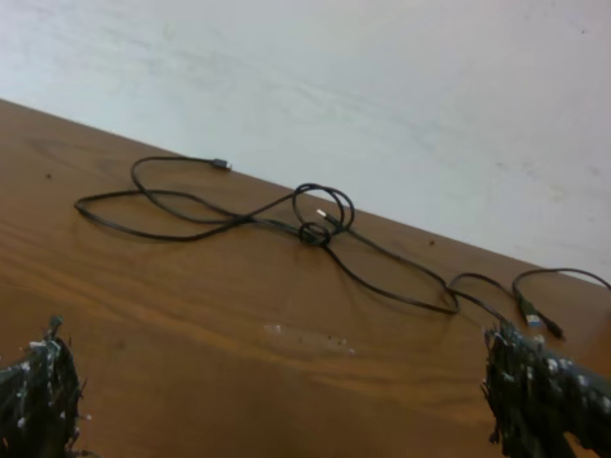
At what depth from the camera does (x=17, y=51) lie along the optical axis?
54.5 cm

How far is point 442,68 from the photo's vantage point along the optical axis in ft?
1.811

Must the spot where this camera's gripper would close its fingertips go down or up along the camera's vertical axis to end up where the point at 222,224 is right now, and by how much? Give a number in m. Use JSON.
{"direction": "up", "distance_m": 0.040}

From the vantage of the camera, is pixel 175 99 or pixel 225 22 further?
pixel 175 99

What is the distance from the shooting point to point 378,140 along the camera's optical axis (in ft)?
1.963

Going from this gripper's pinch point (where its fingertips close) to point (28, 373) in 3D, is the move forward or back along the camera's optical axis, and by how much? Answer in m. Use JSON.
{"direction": "back", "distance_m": 0.018}

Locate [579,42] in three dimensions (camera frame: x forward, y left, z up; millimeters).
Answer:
(537, -340, 232)

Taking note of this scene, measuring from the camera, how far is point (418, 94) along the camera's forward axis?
568mm

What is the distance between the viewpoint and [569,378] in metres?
0.073

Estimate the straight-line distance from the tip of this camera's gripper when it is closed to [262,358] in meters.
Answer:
0.245

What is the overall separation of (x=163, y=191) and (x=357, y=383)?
1.051ft

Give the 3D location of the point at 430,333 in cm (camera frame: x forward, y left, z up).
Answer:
(42.7, -12.5, -10.6)

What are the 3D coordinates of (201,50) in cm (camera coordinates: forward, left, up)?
(54.3, 14.0, 24.0)

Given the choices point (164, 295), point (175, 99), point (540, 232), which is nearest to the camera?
point (164, 295)

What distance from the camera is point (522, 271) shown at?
2.069 ft

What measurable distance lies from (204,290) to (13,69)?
471mm

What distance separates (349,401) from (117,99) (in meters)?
0.510

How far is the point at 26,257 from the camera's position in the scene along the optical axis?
33.5 centimetres

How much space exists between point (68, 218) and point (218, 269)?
161mm

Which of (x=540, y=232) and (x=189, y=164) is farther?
(x=540, y=232)

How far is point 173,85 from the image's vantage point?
1.853 feet

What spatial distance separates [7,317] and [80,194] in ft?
0.635

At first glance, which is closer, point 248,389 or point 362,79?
point 248,389

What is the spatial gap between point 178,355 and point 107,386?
55 millimetres

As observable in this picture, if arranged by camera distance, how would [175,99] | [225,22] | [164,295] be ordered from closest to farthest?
[164,295], [225,22], [175,99]

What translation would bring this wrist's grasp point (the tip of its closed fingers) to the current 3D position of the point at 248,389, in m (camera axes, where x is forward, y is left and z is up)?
(0.204, 0.034, -0.083)

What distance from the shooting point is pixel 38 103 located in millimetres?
579
